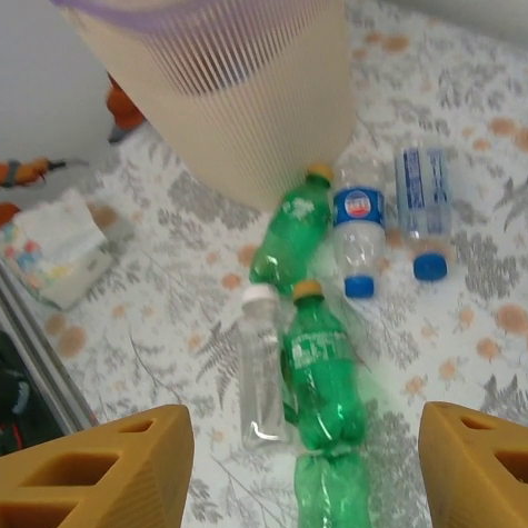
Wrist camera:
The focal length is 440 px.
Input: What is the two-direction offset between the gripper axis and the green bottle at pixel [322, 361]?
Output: right: 16mm, down: 175mm
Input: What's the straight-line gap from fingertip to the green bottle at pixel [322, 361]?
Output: 298mm
